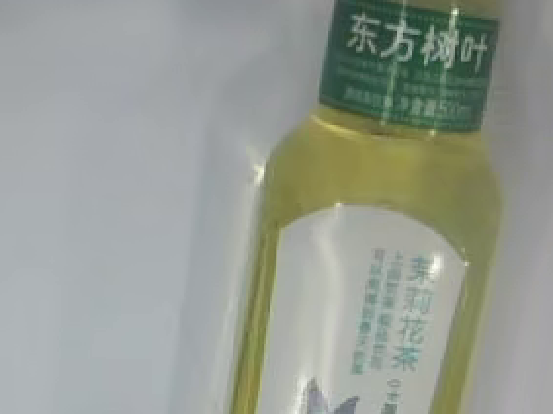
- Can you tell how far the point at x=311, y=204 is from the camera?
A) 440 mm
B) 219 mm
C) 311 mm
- B) 219 mm
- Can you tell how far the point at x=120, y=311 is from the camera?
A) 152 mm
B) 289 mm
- B) 289 mm
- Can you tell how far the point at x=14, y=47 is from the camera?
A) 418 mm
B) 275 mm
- B) 275 mm
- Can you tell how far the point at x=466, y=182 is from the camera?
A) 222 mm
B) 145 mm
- A) 222 mm
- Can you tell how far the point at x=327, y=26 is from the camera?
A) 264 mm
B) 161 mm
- A) 264 mm
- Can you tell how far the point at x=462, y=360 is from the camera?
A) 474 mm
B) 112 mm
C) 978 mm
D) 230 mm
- D) 230 mm
